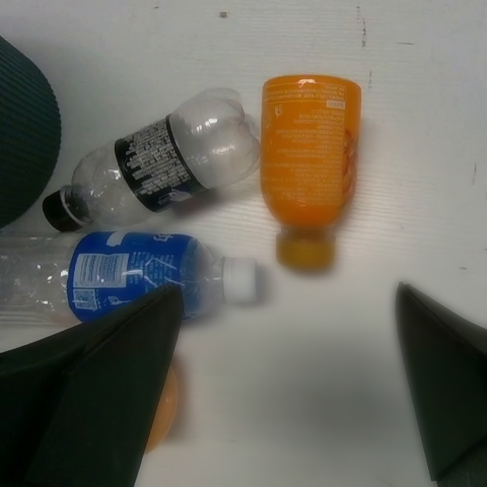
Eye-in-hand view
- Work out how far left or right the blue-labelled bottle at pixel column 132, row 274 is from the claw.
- 9.9 centimetres to the left
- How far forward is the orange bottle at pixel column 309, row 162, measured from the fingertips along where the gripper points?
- about 10.5 centimetres
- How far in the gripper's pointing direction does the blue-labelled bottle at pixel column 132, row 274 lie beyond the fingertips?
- about 5.8 centimetres
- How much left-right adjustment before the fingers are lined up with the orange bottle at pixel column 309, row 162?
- 0.9 centimetres to the right
